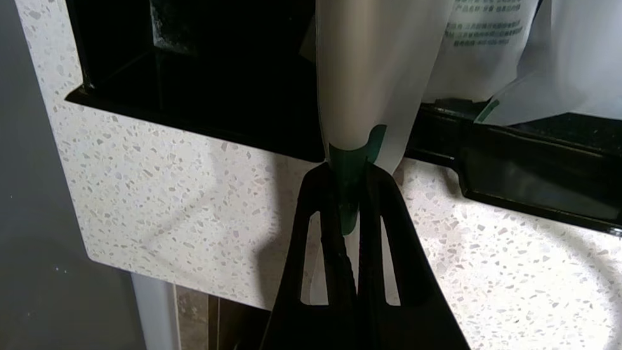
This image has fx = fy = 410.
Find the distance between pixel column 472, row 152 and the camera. 13.7 centimeters
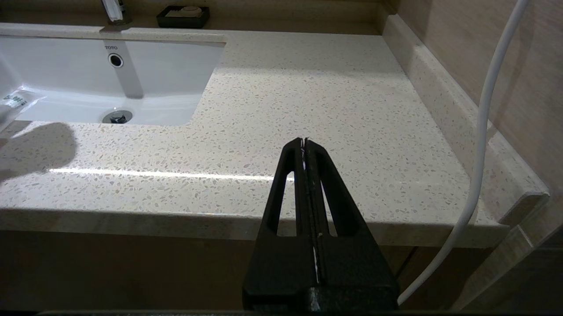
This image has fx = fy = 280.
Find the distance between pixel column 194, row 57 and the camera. 56.2 centimeters
